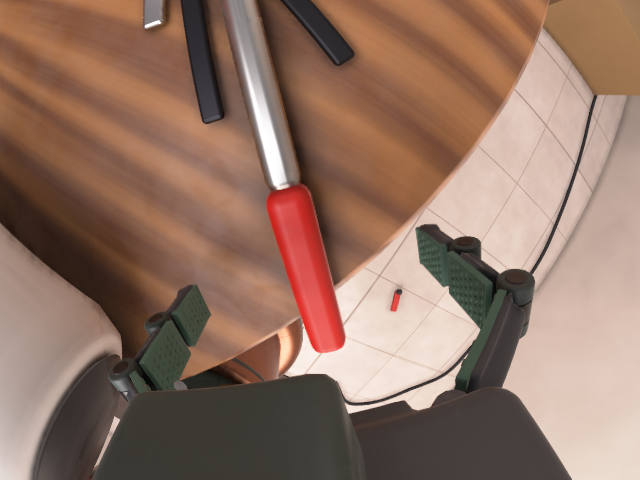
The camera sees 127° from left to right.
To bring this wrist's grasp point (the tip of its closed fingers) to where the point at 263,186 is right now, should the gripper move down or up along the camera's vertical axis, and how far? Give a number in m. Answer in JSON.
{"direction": "up", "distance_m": 0.056}

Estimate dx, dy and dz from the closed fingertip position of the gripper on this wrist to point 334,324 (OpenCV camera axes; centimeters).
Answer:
(1.8, 3.8, 2.4)

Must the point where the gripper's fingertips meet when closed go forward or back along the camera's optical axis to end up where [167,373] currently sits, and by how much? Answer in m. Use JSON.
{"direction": "back", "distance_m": 0.058}

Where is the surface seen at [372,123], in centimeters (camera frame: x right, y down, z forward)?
(3.4, -7.6, 17.6)

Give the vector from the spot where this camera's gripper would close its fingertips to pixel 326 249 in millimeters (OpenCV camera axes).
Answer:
(12, -14, 33)

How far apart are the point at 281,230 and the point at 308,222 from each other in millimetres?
16

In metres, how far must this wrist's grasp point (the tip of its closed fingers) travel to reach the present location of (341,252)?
0.043

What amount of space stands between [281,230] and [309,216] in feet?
0.060

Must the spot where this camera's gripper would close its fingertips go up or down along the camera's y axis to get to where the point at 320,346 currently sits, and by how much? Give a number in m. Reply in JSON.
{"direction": "down", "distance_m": 0.057}

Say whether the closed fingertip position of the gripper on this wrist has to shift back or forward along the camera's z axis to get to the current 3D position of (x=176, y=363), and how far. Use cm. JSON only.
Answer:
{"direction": "back", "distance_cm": 4.8}

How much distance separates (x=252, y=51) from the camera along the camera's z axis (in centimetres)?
13.2

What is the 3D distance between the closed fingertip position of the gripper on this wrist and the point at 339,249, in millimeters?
42

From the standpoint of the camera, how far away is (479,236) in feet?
3.309

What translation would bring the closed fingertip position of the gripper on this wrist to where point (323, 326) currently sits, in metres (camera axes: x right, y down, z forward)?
(0.010, 0.039, 0.023)

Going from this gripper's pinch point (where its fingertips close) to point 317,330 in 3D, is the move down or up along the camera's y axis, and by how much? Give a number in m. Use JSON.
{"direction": "down", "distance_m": 0.043}

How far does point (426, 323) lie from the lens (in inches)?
44.62

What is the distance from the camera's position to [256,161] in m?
0.181

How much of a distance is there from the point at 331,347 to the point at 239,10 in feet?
0.754

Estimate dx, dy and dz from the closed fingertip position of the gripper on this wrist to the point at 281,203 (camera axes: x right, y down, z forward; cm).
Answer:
(-1.4, -4.1, -1.0)

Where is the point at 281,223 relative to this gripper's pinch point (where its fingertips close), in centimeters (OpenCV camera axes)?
(-1.4, -3.0, -0.6)
